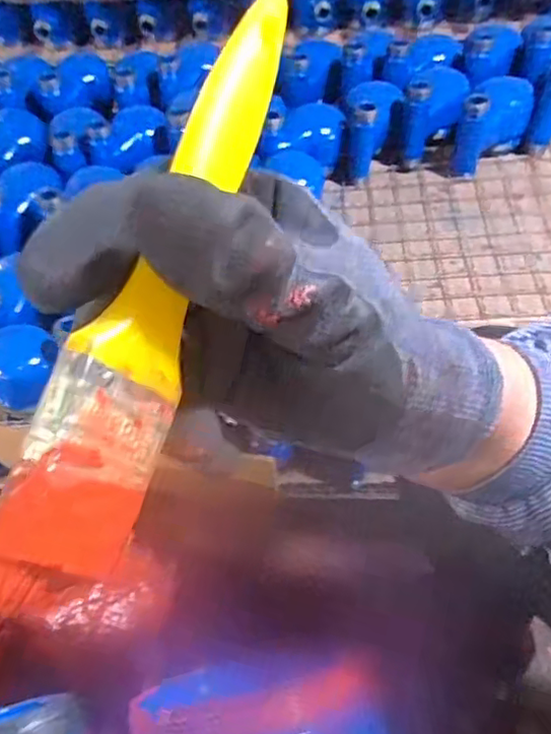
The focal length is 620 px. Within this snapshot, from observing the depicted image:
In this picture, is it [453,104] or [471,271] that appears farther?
[453,104]

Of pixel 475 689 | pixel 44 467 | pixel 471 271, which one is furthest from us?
pixel 471 271

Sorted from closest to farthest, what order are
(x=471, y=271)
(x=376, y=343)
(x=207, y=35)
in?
(x=376, y=343) → (x=471, y=271) → (x=207, y=35)

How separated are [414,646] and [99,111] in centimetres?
81.2

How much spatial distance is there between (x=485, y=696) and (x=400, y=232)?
57.2 centimetres

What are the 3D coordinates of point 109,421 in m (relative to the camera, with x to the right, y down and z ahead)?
(-0.041, 0.014, 0.149)

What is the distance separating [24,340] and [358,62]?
60.0cm

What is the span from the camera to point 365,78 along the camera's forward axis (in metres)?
0.940

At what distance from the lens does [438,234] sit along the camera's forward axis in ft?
2.786

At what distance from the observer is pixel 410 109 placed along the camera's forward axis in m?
0.893

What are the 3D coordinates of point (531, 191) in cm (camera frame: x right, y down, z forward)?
(32.6, -21.8, 88.4)

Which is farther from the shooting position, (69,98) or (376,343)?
(69,98)

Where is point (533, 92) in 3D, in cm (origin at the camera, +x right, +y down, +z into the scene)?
(31.1, -32.6, 86.1)

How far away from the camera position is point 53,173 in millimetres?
830

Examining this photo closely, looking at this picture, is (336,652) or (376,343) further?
(336,652)

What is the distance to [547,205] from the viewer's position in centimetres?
86.8

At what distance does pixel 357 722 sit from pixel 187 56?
91.5 cm

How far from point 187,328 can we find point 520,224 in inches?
30.60

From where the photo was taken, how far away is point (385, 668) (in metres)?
0.698

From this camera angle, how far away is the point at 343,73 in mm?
939

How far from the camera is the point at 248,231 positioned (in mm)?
154

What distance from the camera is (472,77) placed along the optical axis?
912 mm
